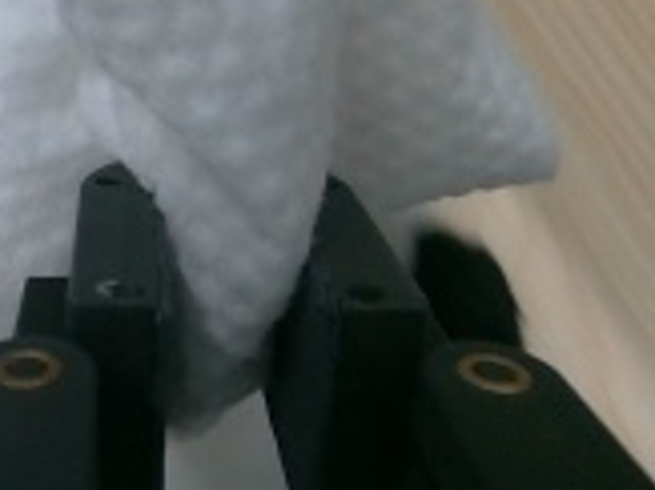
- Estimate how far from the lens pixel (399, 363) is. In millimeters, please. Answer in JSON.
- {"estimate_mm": 78}
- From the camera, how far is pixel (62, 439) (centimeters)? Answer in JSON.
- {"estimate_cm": 5.9}
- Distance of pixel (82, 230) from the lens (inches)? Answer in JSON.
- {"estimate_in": 3.2}
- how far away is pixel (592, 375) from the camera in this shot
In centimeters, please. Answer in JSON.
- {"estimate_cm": 24.2}
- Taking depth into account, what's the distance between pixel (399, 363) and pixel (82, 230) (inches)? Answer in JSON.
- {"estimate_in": 1.2}
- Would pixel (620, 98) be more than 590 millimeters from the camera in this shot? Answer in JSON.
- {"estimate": false}
